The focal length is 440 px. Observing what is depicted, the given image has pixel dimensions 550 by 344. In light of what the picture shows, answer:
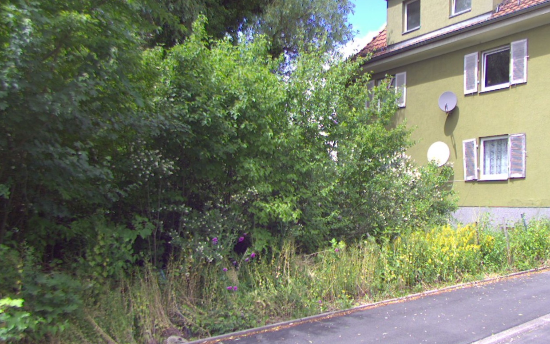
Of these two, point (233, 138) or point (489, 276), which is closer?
point (233, 138)

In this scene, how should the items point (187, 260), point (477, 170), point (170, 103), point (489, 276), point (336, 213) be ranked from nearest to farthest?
1. point (187, 260)
2. point (170, 103)
3. point (336, 213)
4. point (489, 276)
5. point (477, 170)

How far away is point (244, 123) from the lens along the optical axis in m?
6.28

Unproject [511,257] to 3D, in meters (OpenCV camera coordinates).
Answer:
(5.24, 1.80, 9.35)

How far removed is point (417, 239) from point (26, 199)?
6220 mm

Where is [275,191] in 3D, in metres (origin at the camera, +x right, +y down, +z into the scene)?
(0.00, 0.31, 7.37)

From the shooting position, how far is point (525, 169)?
12.6m

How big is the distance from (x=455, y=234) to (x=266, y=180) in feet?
15.2

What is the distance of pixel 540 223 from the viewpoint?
10.5m

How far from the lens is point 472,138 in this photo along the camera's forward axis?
1405 centimetres

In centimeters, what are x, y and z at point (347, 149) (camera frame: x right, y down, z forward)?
(146, -43, 877)

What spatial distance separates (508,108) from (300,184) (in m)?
9.36

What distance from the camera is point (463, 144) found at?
14.3m

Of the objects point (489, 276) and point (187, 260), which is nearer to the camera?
point (187, 260)

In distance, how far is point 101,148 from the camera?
667 centimetres

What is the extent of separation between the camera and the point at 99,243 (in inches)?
201

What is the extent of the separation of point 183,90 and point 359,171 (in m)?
4.22

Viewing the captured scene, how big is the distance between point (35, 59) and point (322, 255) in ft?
14.5

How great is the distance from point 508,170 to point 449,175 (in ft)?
8.83

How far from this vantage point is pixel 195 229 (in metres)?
6.24

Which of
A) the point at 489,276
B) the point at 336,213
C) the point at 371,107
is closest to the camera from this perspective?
the point at 336,213

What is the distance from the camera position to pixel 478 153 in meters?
13.9

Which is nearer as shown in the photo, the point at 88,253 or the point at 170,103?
the point at 88,253
